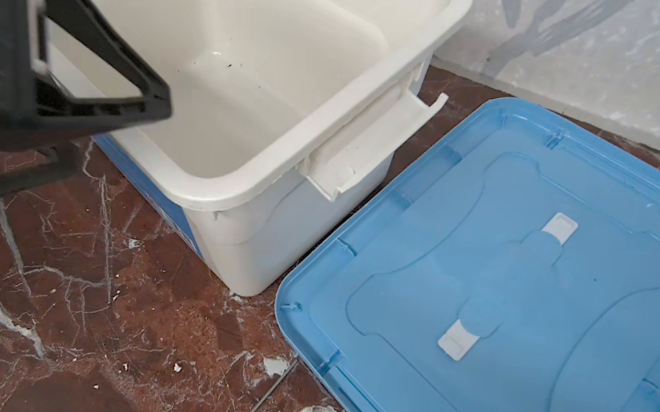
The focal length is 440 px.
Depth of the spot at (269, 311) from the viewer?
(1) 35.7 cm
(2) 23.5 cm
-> 1
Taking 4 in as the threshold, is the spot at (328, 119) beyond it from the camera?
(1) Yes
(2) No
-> 1
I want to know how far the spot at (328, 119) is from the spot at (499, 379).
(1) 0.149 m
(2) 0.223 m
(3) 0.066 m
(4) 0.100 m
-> 2
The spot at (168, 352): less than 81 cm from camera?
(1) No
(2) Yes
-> 2
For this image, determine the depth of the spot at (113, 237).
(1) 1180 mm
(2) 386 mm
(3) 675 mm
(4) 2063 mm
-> 2
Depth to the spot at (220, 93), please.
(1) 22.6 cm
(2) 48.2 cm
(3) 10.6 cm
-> 2
